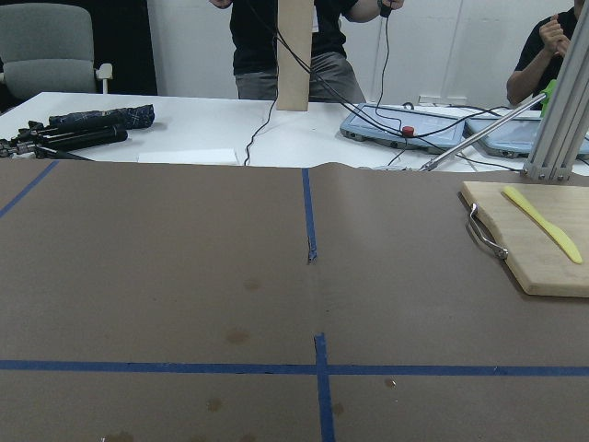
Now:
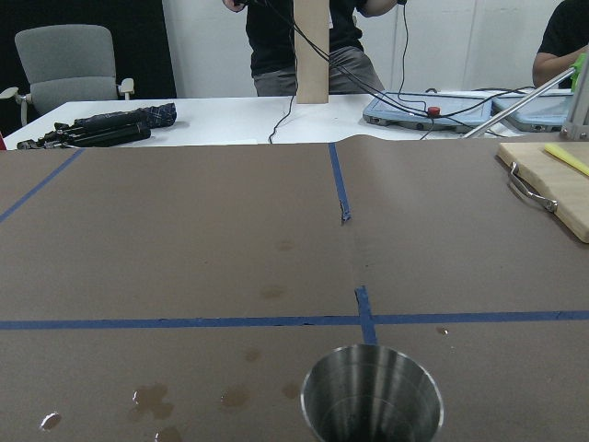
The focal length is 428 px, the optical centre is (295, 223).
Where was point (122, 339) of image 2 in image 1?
[92, 382]
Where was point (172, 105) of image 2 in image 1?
[150, 107]
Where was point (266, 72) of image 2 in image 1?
[248, 72]
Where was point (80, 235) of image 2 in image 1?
[53, 263]
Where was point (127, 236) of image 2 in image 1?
[99, 266]
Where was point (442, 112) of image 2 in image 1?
[415, 133]
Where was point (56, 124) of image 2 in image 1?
[30, 122]
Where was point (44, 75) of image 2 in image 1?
[18, 55]
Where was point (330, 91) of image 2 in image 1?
[311, 98]
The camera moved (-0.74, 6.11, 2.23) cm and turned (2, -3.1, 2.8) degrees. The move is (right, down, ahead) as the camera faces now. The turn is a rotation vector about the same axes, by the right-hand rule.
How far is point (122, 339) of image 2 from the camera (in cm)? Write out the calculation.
Match in image 1: (92, 382)
Lens distortion: small
Corrected for the turn = (92, 382) rotated by (-2, 3.1, -2.8) degrees = (125, 404)
Shift in y = 404 - 339 = 65 px
Pixels from centre = 404 - 223 = 181 px
Depth = (focal length * move down - pixels from centre * move ahead) / shift = (428 * 6.11 - 181 * 2.23) / 65 = (2615.08 - 403.63) / 65 = 2211.45 / 65 = 34.0 cm
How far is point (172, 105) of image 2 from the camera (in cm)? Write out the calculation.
Match in image 1: (150, 107)
Lens distortion: small
Corrected for the turn = (150, 107) rotated by (-2, 3.1, -2.8) degrees = (172, 131)
Shift in y = 131 - 105 = 26 px
Pixels from centre = 131 - 223 = -92 px
Depth = (focal length * move down - pixels from centre * move ahead) / shift = (428 * 6.11 - (-92) * 2.23) / 26 = (2615.08 - (-205.16)) / 26 = 2820.24 / 26 = 108.5 cm
